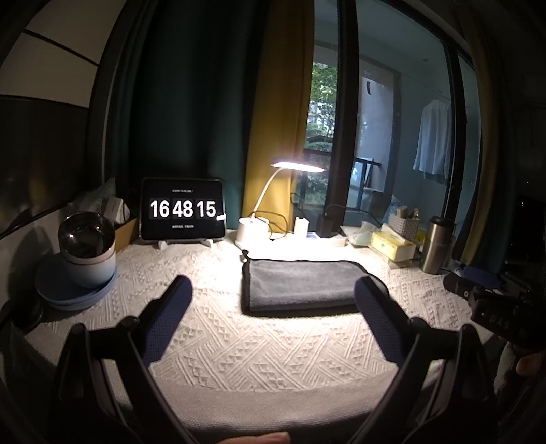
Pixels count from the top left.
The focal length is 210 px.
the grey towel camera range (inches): 16.1
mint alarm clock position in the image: No mint alarm clock in this image.
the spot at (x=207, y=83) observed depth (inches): 19.7
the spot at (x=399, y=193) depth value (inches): 85.9
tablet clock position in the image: (x=183, y=208)
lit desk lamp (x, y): (x=297, y=166)
